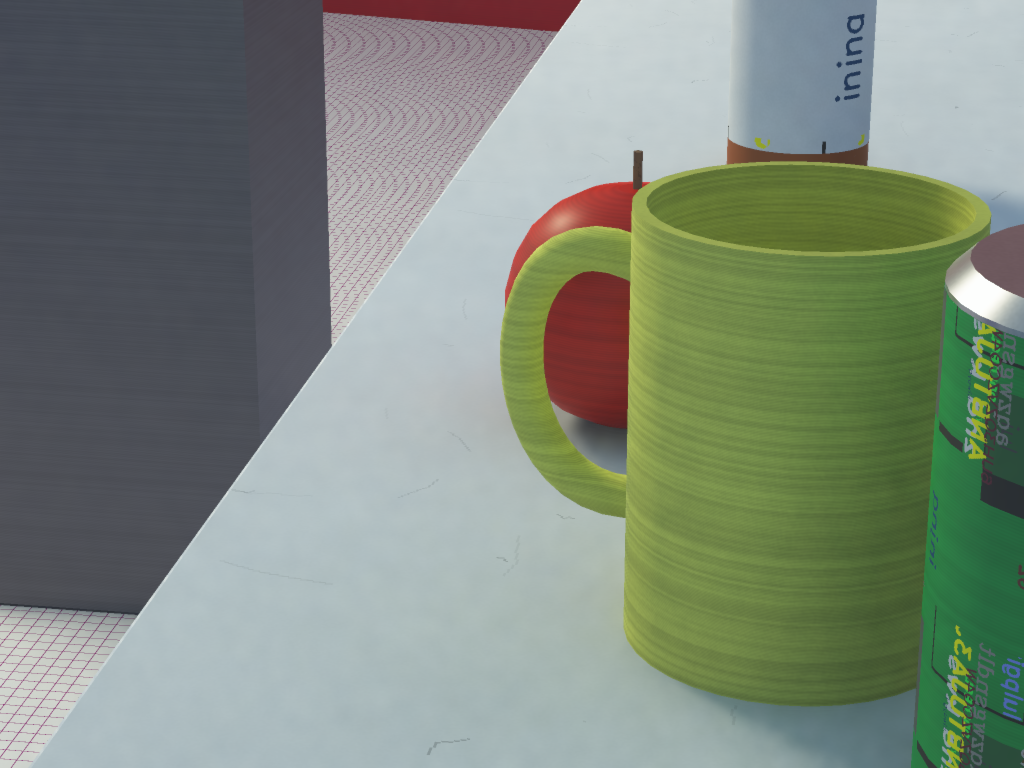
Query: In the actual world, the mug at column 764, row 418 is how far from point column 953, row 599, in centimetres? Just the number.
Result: 7.0
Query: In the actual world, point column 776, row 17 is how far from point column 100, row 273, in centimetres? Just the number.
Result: 111.8
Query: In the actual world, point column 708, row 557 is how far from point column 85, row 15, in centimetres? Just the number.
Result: 141.5
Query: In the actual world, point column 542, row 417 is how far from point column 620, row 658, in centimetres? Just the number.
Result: 6.1
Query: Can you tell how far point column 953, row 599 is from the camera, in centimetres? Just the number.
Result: 39.2
